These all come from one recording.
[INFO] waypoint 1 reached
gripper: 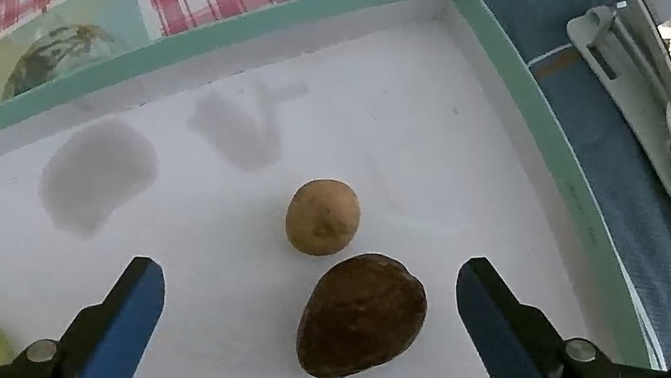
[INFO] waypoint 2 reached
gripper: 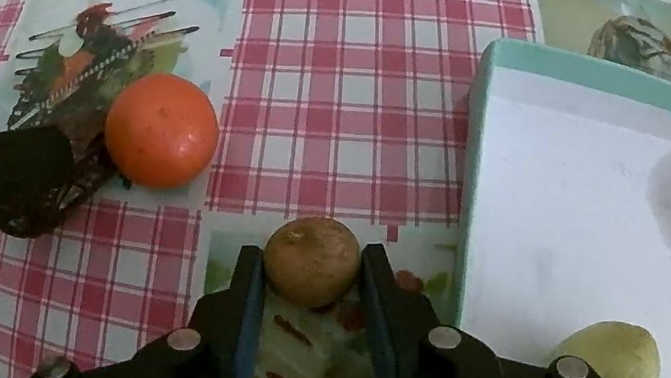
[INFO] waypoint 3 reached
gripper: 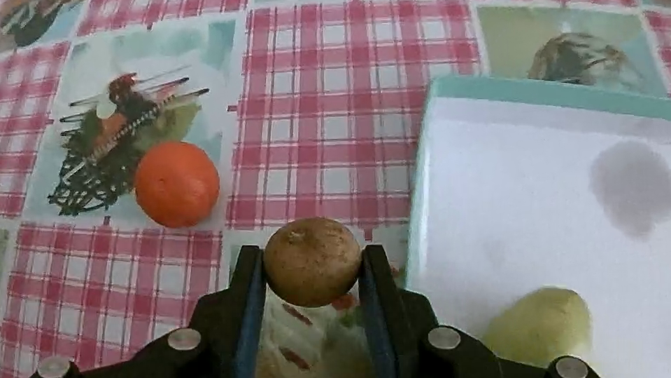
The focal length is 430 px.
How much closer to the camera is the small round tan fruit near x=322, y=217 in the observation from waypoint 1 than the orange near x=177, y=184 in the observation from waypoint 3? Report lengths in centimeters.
2.8 cm
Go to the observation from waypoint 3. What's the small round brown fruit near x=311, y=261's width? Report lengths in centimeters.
2.5 cm
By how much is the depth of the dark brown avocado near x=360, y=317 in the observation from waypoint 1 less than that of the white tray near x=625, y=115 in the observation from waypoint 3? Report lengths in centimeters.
4.6 cm
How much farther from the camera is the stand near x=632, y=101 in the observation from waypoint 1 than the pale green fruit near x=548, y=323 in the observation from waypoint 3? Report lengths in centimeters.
5.8 cm
